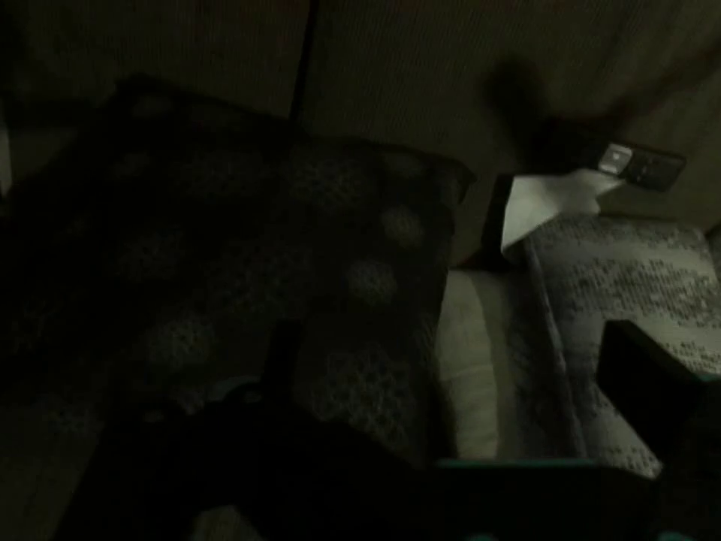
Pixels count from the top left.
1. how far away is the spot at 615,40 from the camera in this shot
About 671 millimetres
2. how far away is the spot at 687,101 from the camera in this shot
About 702 millimetres
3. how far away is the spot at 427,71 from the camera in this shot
About 695 millimetres
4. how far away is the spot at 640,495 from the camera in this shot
About 87 millimetres
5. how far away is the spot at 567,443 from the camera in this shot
About 628 millimetres
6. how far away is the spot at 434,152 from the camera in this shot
About 749 millimetres
